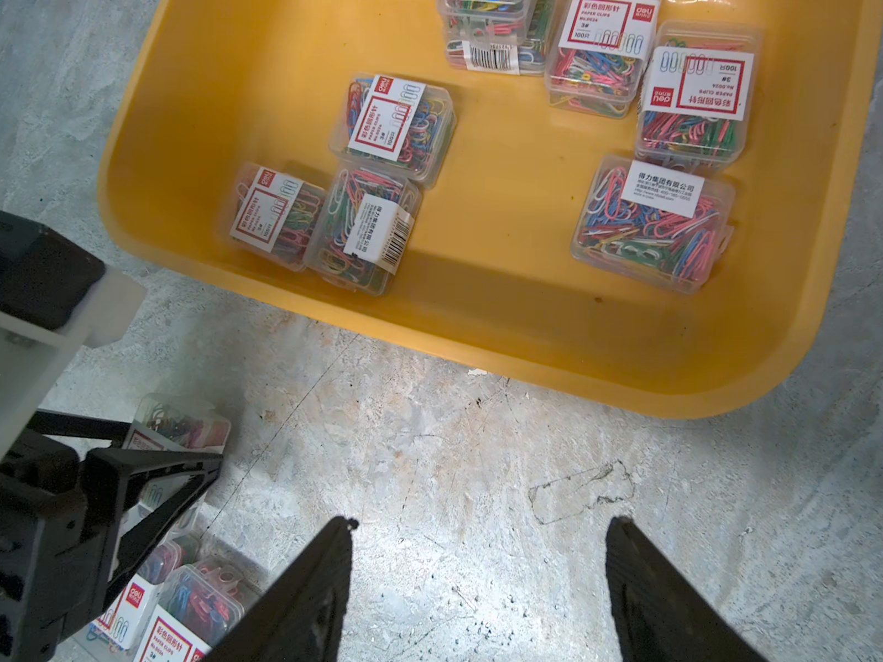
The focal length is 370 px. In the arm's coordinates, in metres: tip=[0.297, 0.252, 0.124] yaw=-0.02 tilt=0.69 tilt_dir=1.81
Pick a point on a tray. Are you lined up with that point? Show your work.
Tray: pixel (486, 244)
Going straight down, the gripper lands at: (517, 468)
Gap right in the picture ≈ -0.016 m
Gap up in the picture ≈ 0.124 m
Picture right, in the arm's axes = (cos(yaw), sin(yaw)) = (cos(-0.02), sin(-0.02)) = (1.000, -0.020)
Picture up, in the arm's axes = (-sin(yaw), cos(yaw)) = (0.020, 1.000)
Move = gap right × picture right + gap up × picture up = -0.016 × (1.000, -0.020) + 0.124 × (0.020, 1.000) = (-0.014, 0.124) m
Target = tip + move = (0.297, 0.252) + (-0.014, 0.124) = (0.283, 0.376) m
Length of the move = √((-0.014)² + 0.124²) = 0.125 m
Lined up (within 0.02 m)? 0.125 ≥ 0.02, so no
